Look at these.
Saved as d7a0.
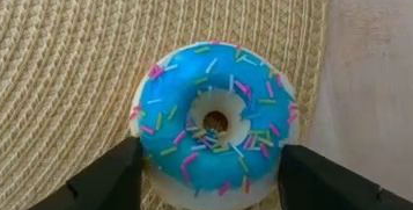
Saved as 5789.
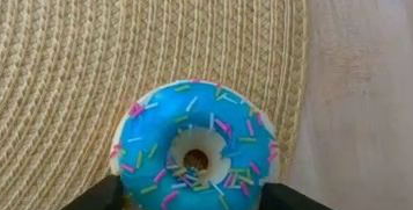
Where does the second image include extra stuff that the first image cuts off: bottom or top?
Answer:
top
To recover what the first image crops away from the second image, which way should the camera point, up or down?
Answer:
up
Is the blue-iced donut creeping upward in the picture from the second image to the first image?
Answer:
yes
